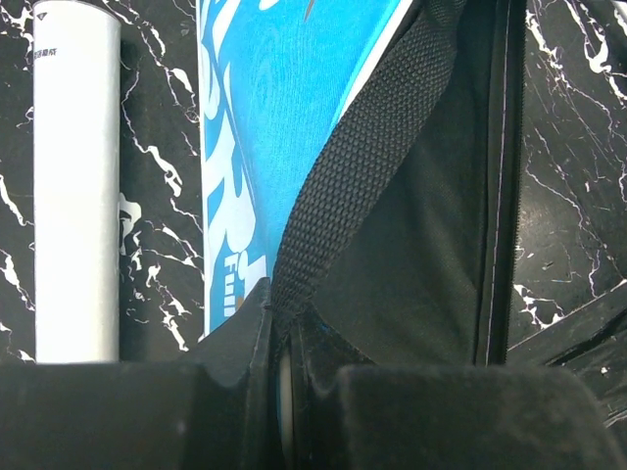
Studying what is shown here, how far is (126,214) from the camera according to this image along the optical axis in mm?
380

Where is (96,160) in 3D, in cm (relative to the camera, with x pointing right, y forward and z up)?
(-17.5, 33.1, 6.0)

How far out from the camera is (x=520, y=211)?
0.387m

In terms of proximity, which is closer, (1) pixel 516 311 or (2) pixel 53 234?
(2) pixel 53 234

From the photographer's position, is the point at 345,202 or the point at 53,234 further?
the point at 53,234

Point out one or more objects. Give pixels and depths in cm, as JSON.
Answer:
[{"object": "long white tube", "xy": [75, 186], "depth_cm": 32.3}]

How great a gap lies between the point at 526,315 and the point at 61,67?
0.439 m

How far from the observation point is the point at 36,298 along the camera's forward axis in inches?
12.90

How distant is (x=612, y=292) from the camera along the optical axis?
1.286 feet

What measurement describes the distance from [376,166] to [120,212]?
339 mm

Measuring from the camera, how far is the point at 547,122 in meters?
0.385

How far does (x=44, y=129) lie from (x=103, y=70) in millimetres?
65

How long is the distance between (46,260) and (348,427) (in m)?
0.362

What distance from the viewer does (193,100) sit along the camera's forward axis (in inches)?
14.89

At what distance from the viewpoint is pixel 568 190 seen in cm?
38.7

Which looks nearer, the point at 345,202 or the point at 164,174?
the point at 345,202

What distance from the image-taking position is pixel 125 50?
37.6 centimetres

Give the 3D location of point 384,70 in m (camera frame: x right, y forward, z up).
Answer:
(0.018, 0.109, 0.042)
